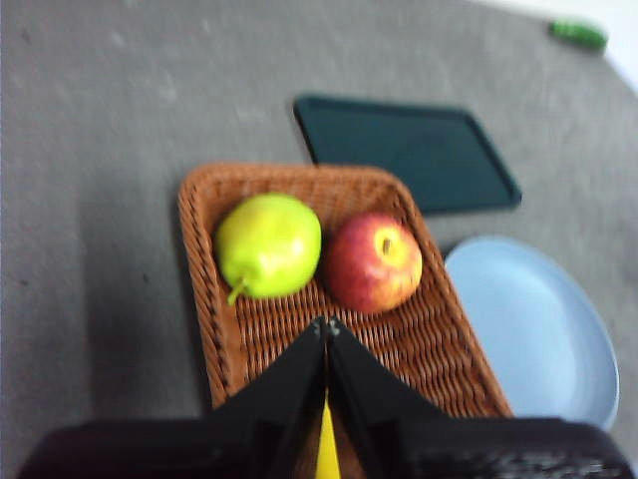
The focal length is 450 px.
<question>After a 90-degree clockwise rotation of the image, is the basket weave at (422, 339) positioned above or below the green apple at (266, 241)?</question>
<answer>Below</answer>
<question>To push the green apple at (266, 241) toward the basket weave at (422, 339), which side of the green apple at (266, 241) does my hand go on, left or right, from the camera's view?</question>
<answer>Left</answer>
